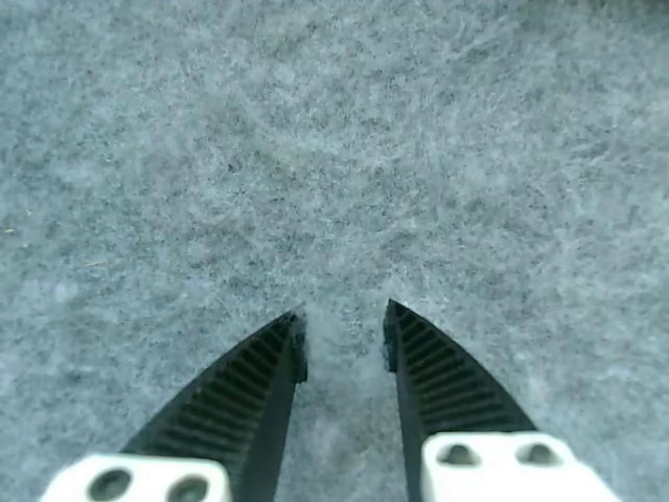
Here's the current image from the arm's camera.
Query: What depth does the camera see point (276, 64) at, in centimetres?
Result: 13.7 cm
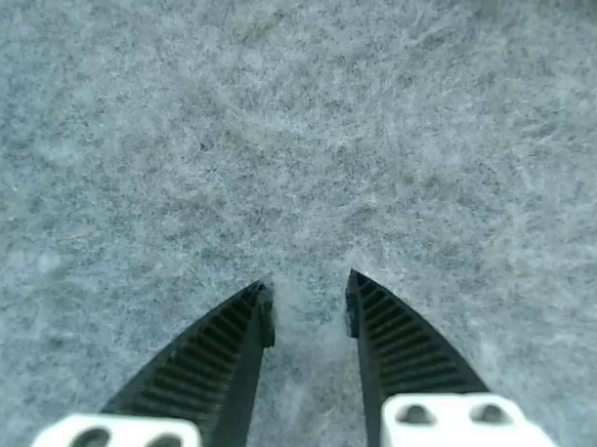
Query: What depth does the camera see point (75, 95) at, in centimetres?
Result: 13.9 cm
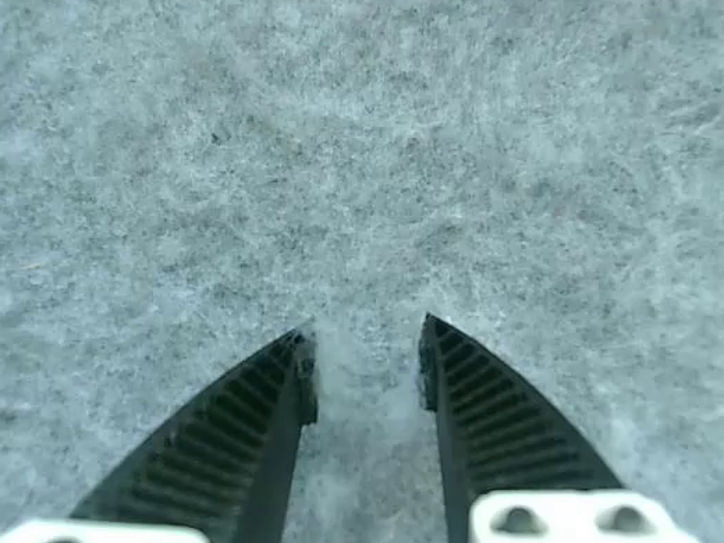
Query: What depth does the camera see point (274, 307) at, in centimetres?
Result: 13.1 cm
